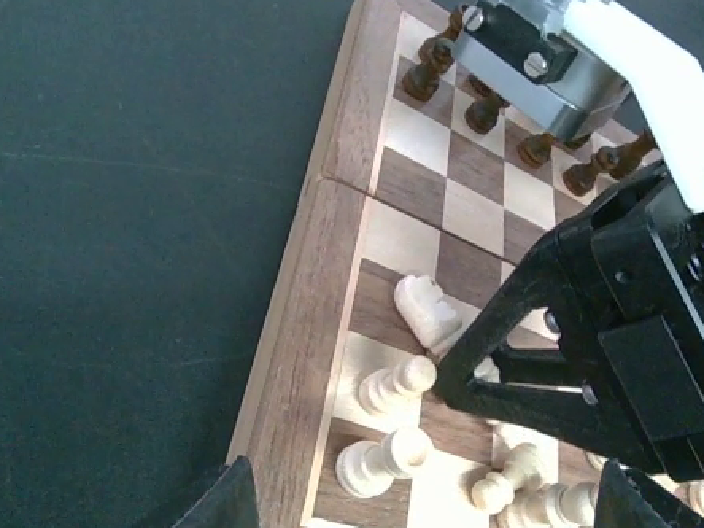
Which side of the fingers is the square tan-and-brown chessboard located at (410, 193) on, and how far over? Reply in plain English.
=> The arm's lateral step to align the jaws with the square tan-and-brown chessboard is 0.3 inches to the left.
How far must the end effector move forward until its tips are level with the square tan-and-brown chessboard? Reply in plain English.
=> The fingertips would come level with the square tan-and-brown chessboard after a forward move of 6.6 inches.
